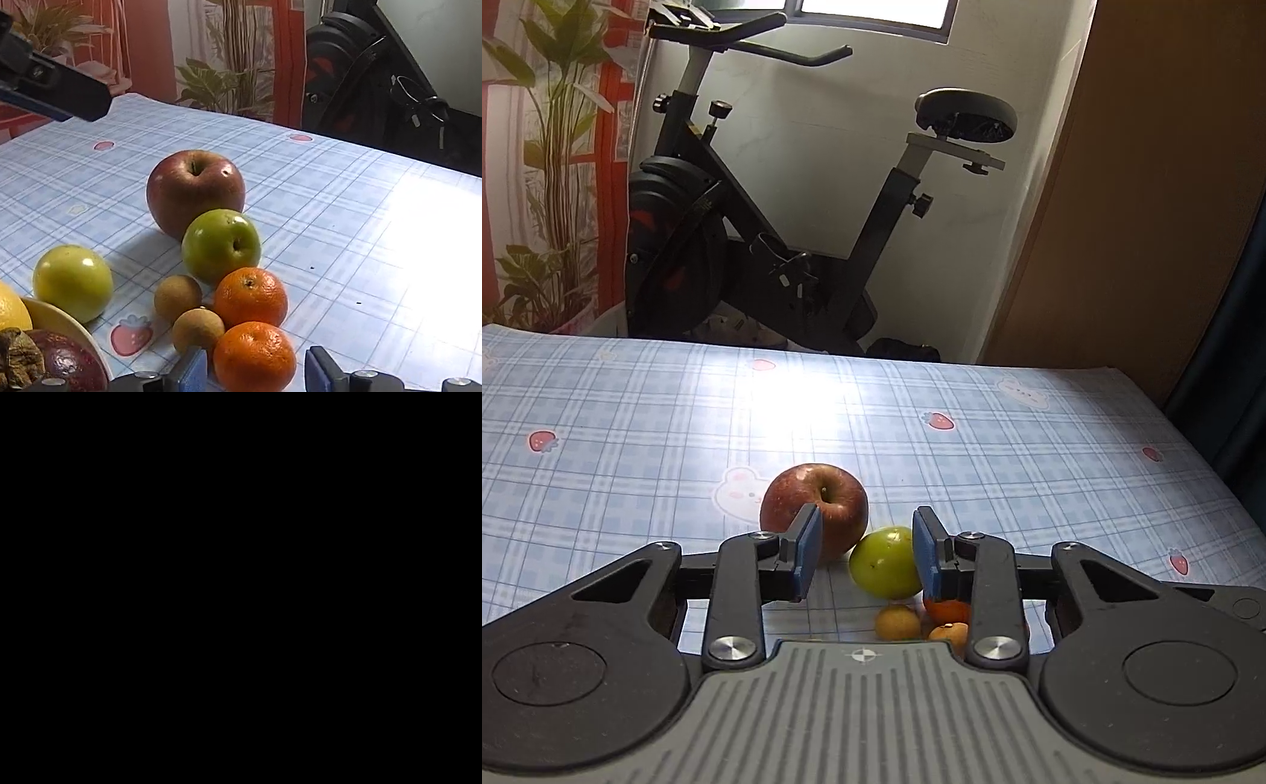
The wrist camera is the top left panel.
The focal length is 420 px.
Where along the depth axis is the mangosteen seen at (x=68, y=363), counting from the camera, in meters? About 0.140 m.
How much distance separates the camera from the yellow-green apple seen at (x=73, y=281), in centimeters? 21.0 cm.
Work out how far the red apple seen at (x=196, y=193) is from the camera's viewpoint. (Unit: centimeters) Depth: 26.2 cm.
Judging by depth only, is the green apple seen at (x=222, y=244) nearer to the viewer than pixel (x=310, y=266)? yes
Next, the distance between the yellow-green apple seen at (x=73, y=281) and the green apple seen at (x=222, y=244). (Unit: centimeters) Somewhere around 8.3 cm.
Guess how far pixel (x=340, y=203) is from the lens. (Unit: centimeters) Roughly 33.4 cm.
